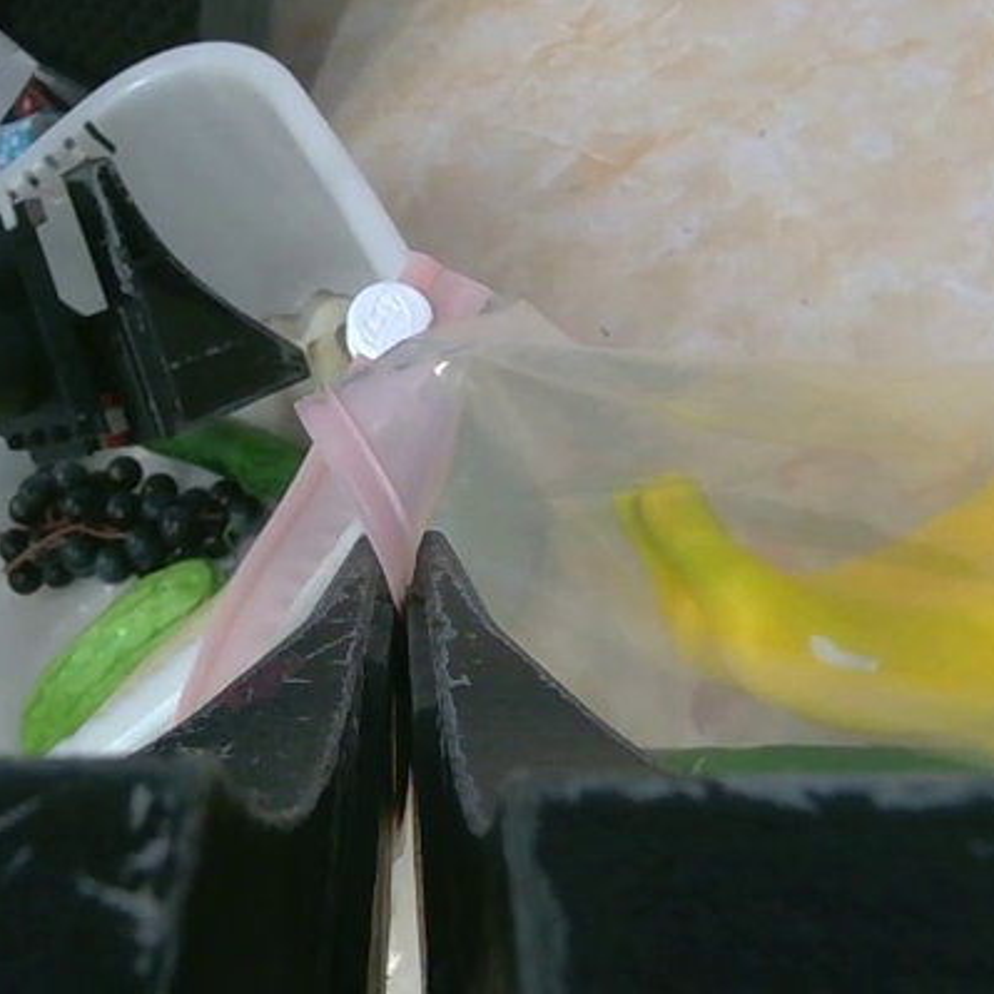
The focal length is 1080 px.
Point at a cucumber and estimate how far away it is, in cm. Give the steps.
Location: (78, 683)
Edge pixels: (21, 738), (201, 562)
Size in pixels = √((201 − 21)² + (738 − 562)²) = 252 px
Physical size ≈ 11.6 cm
Depth = focal length × physical size / size in pixels = 1080 × 11.6 / 252 = 49.7 cm
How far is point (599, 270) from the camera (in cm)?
47.7
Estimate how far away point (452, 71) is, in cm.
59.2
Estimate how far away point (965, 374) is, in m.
0.371
